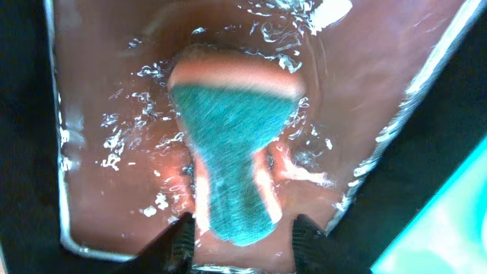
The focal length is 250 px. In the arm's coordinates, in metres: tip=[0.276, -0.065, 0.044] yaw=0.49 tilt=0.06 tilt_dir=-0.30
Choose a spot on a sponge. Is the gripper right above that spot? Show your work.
Sponge: at (236, 93)
Going straight down, the gripper lands at: (241, 197)
Gap right in the picture ≈ -0.002 m
Gap up in the picture ≈ 0.045 m
Picture right, in the arm's axes = (cos(yaw), sin(yaw)) = (cos(0.49), sin(0.49)) = (0.882, 0.471)
Picture up, in the arm's axes = (-sin(yaw), cos(yaw)) = (-0.471, 0.882)
Move = gap right × picture right + gap up × picture up = -0.002 × (0.882, 0.471) + 0.045 × (-0.471, 0.882) = (-0.023, 0.039) m
Target = tip + move = (0.276, -0.065) + (-0.023, 0.039) = (0.253, -0.026) m
Length of the move = √((-0.023)² + 0.039²) = 0.045 m
Lined up (within 0.02 m)? 0.045 ≥ 0.02, so no
